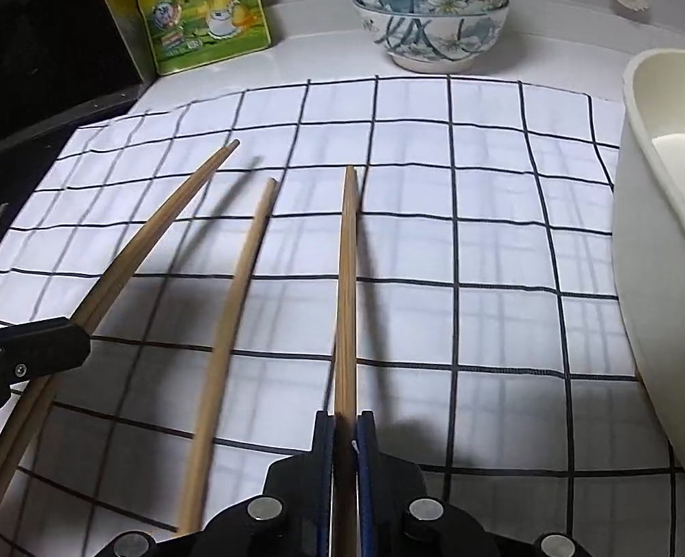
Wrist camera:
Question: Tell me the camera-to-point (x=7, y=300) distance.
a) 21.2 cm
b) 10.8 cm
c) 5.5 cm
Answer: a) 21.2 cm

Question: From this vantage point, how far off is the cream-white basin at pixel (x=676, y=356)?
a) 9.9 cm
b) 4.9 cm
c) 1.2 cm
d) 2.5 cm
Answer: a) 9.9 cm

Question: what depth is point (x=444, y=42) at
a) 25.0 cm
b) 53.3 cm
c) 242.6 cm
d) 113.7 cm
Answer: a) 25.0 cm

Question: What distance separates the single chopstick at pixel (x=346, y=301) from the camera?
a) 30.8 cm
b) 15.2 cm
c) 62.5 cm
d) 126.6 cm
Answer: b) 15.2 cm

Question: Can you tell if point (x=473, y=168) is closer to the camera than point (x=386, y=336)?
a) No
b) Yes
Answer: a) No

